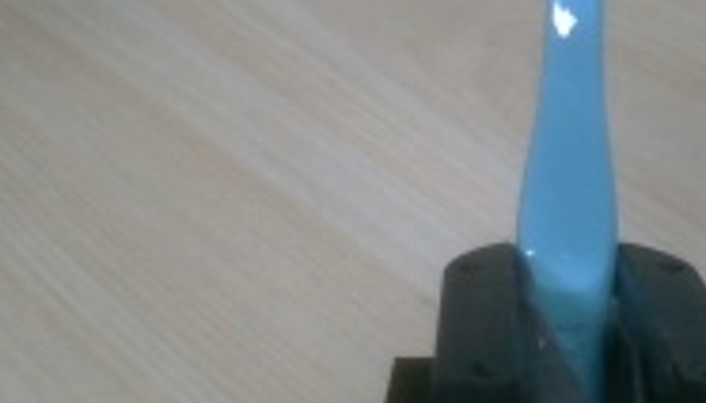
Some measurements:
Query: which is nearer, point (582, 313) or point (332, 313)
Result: point (582, 313)
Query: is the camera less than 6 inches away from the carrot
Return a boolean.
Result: I don't see the carrot anywhere in the frame.
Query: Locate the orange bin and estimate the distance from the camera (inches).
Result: This photo doesn't show any orange bin.
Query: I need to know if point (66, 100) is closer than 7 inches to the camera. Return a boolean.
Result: false
